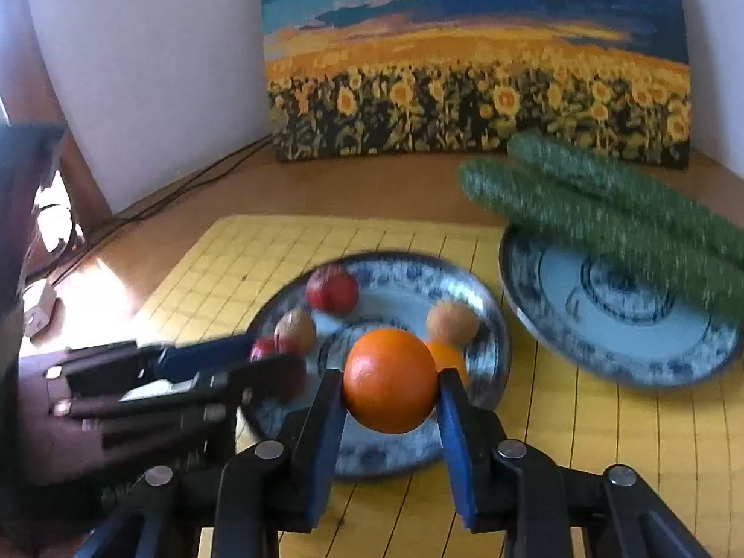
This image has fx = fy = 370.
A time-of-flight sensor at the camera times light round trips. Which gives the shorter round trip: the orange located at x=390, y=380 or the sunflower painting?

the orange

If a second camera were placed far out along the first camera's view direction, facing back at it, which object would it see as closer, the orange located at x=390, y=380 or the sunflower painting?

the sunflower painting

